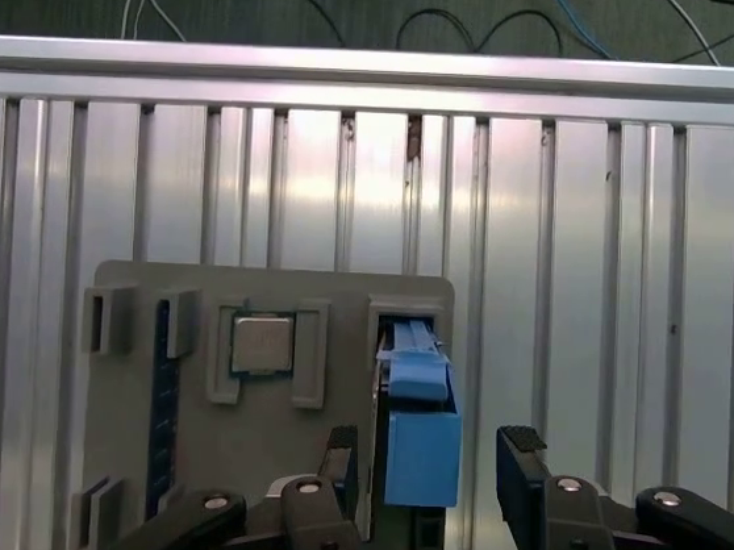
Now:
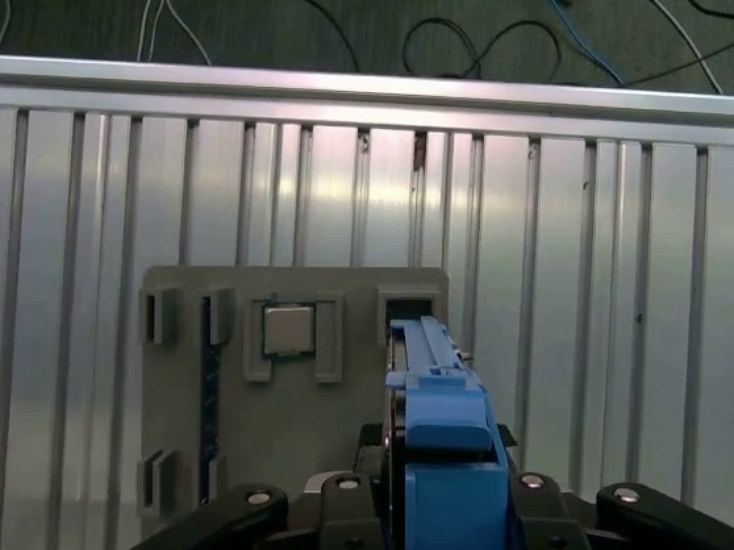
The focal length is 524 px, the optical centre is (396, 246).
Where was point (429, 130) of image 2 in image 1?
[425, 114]
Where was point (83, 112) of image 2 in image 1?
[17, 97]
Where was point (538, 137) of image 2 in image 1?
[552, 120]
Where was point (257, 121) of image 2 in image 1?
[222, 106]
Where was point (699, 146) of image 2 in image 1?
out of view
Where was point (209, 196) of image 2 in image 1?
[168, 195]
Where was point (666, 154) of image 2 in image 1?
[702, 138]
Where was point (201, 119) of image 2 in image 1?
[157, 103]
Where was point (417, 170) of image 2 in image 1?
[412, 160]
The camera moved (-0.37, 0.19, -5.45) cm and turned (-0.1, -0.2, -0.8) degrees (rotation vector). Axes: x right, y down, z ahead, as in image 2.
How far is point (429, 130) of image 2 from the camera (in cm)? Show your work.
In image 1: (425, 114)
Lens distortion: small
With the camera's turn undone = (425, 114) rotated by (0.1, 0.2, 0.8) degrees = (429, 113)
Disparity in y = 113 - 130 = -17 px
Pixels from centre = 113 - 246 = -133 px
Depth = (focal length * move down - pixels from centre * move ahead) / disparity = (524 * 0.19 - (-133) * (-5.45)) / (-17) = (99.56 - 724.85) / (-17) = -625.29 / (-17) = 36.8 cm
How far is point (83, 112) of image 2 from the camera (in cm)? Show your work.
In image 1: (17, 97)
Lens distortion: small
With the camera's turn undone = (17, 97) rotated by (0.1, 0.2, 0.8) degrees = (22, 91)
Disparity in x = 22 - 83 = -61 px
Pixels from centre = 22 - 396 = -374 px
Depth = (focal length * move right - pixels from centre * move ahead) / disparity = (524 * (-0.37) - (-374) * (-5.45)) / (-61) = (-193.88 - 2038.3) / (-61) = -2232.18 / (-61) = 36.6 cm
